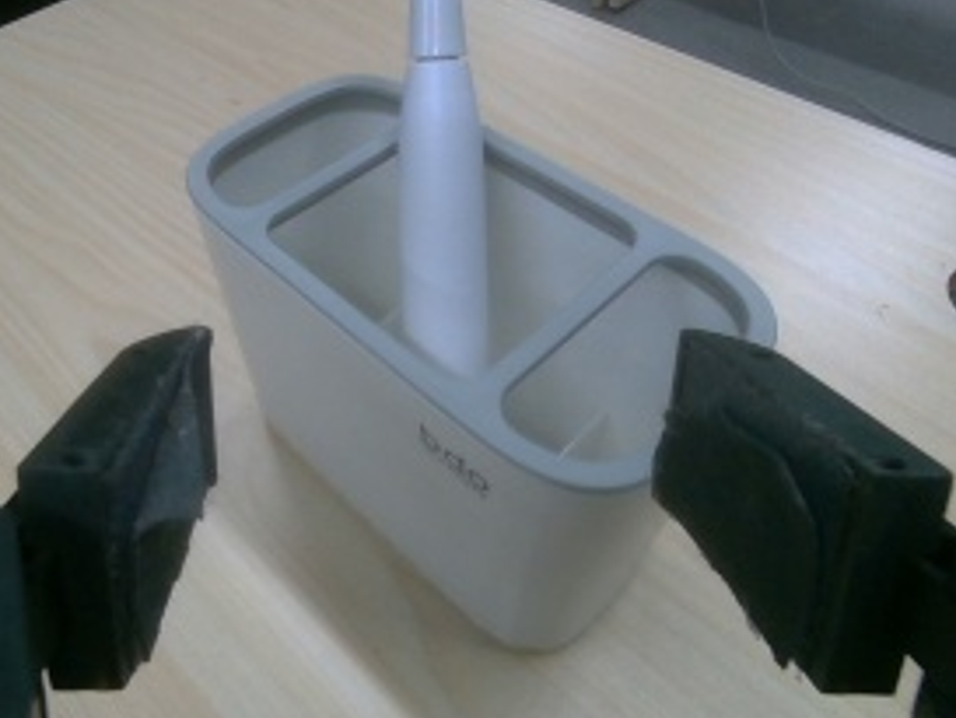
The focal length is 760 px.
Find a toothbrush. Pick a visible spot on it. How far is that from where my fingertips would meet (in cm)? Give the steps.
Where the fingertips would meet: pixel (430, 369), depth ~ 11.2 cm
Toothbrush: pixel (439, 141), depth ~ 19.8 cm
Ahead = object depth - fingertip depth = 19.8 - 11.2 = 8.6 cm
Right of the fingertips ~ 0.9 cm
Down from the fingertips ~ -5.4 cm
Distance = sqrt(ahead**2 + right**2 + down**2) = sqrt(8.6**2 + 0.9**2 + (-5.4)**2) = 10.2 cm
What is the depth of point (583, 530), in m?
0.157
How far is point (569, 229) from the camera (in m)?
0.204
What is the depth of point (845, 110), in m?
1.558
